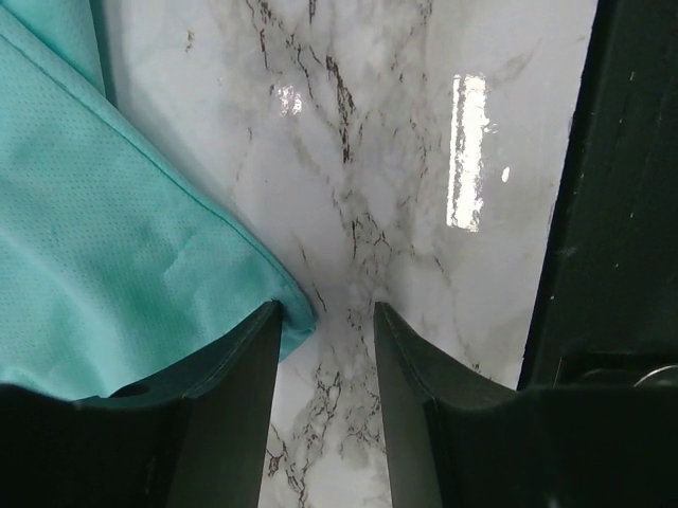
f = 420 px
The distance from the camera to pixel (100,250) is 5.0 inches.
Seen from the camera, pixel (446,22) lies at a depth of 4.4 inches.
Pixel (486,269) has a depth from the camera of 5.6 inches.
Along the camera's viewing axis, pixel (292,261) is 5.8 inches out.
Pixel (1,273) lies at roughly 5.1 inches from the camera.
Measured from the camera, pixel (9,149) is 4.5 inches away.
